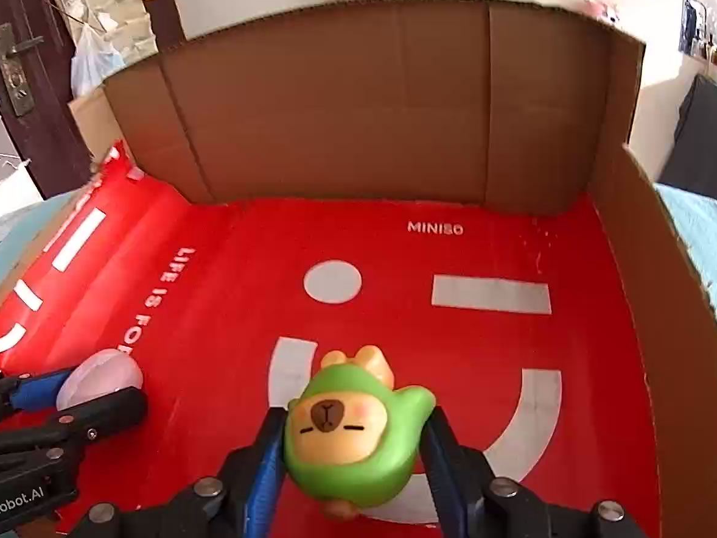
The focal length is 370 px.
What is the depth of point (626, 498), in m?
0.101
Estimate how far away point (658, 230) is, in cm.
11.0
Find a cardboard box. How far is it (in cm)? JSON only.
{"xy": [493, 104], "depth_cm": 17.2}
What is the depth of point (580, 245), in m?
0.188
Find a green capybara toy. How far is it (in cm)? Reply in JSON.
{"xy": [351, 431], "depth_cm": 9.3}
